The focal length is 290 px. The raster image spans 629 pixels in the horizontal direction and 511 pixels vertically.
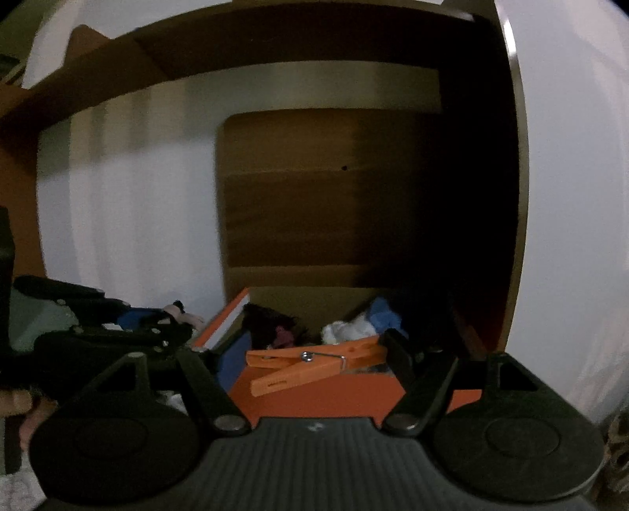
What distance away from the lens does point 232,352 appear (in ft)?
0.35

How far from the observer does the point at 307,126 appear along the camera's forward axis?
1.217 ft

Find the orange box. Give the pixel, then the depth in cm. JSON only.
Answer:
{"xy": [334, 397], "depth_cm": 22.9}

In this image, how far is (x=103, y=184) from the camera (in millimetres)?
408

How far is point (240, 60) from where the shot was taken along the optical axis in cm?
33.8

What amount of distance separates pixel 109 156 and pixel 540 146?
738 millimetres

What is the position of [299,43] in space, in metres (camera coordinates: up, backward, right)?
(0.301, -0.301, -0.025)

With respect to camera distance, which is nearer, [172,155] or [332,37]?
[332,37]

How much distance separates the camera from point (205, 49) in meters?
0.29

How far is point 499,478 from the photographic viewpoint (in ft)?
0.12

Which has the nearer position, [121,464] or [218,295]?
[121,464]

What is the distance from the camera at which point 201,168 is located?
40.0cm

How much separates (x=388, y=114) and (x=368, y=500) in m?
0.42

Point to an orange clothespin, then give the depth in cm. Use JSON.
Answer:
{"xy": [314, 363], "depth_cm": 12.0}

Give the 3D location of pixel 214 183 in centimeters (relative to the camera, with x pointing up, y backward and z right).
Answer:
(13.2, -40.5, -15.5)

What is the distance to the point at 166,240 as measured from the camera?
0.43 m

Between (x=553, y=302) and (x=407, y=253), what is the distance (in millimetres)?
330

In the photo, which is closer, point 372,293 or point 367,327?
point 367,327

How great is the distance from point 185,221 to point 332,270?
23.9 cm
